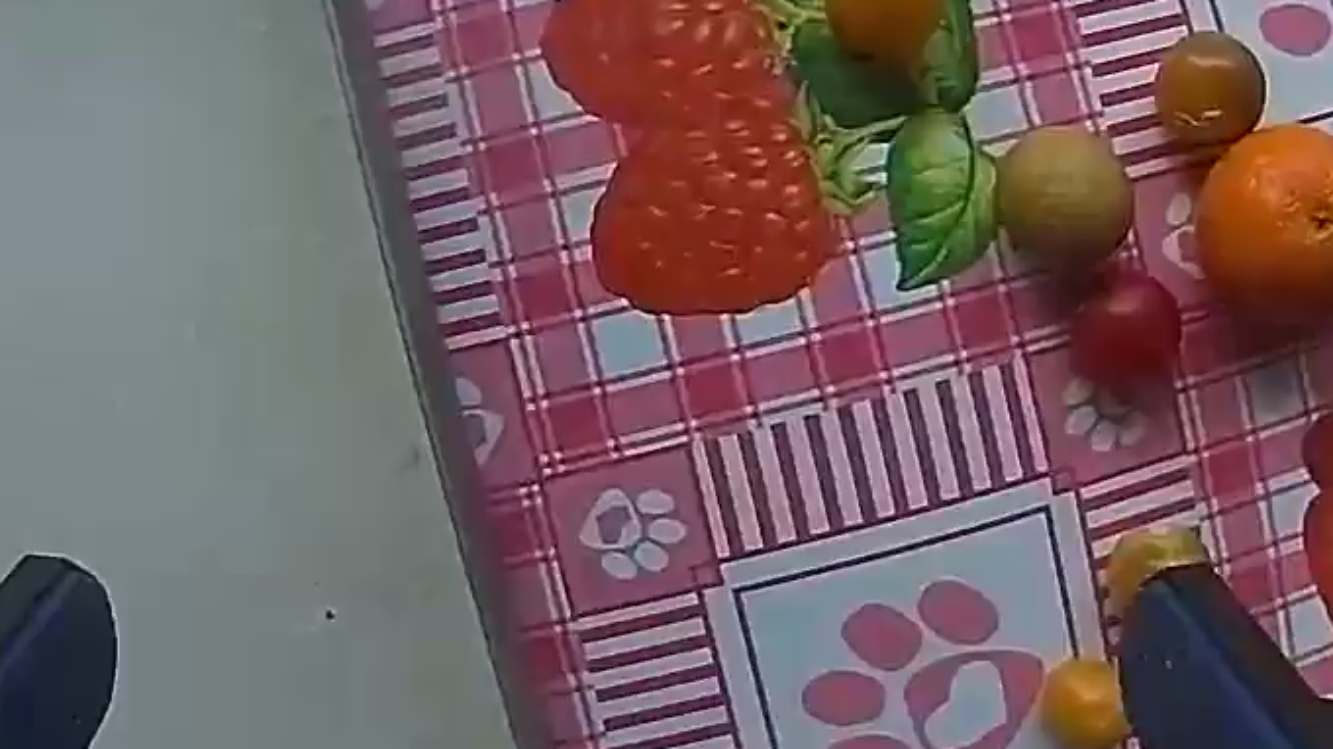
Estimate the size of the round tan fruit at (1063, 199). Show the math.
True size ~ 2.7 cm
Endpoints: (1063, 126), (1063, 271)
Apparent size = 271 - 126 = 145 px
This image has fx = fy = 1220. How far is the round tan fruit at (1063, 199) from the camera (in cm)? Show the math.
Depth = focal length * true size / apparent size = 1220 * 2.7 / 145 = 22.7 cm
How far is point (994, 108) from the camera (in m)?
0.23
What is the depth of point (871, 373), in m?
0.23
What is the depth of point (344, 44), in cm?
21.9
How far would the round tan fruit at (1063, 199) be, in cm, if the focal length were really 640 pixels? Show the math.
Depth = focal length * true size / apparent size = 640 * 2.7 / 145 = 11.9 cm
